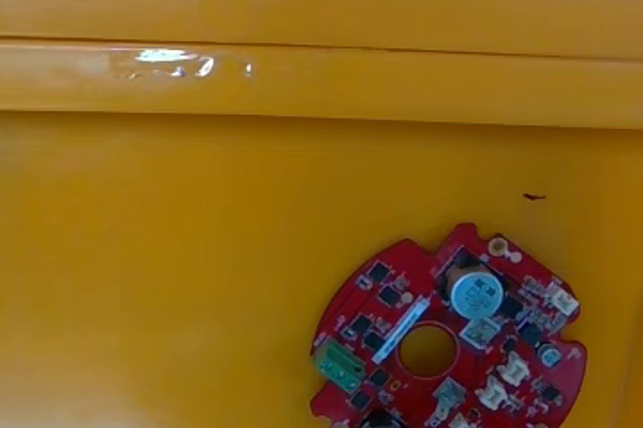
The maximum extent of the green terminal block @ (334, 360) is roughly 1.8 cm.
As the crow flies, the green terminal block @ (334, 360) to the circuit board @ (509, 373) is 5.9 cm.
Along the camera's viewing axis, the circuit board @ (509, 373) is 23.4 cm out.
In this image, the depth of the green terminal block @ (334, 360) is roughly 23.1 cm.
